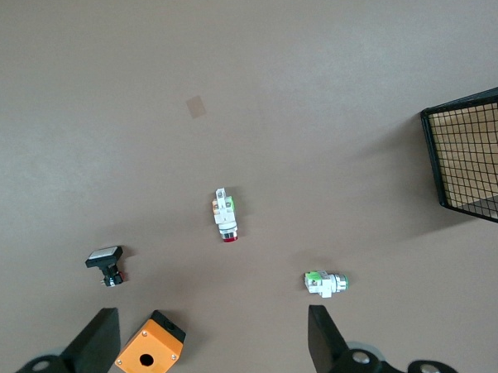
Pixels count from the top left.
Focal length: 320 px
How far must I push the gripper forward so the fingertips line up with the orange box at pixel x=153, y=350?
Approx. 0.310 metres

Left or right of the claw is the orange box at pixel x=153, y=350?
Left

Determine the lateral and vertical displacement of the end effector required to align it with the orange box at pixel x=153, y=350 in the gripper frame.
Left by 0.117 metres, down by 0.208 metres

